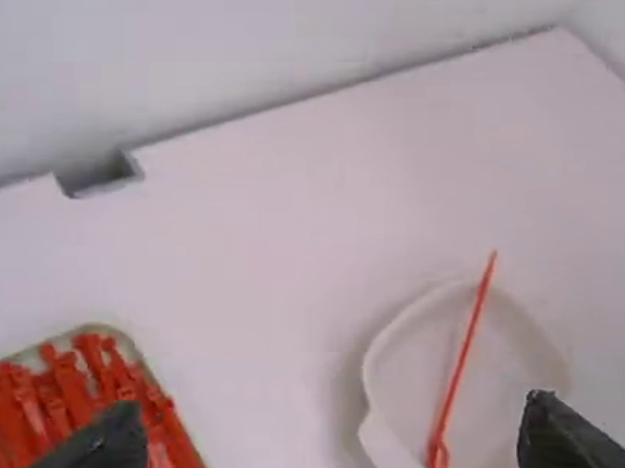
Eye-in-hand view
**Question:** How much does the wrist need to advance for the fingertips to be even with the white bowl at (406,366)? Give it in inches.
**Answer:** 12.2 inches.

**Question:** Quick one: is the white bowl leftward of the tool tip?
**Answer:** No.

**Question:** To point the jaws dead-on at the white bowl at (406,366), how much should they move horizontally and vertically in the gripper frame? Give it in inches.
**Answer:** Right 2.4 inches and down 10.0 inches.

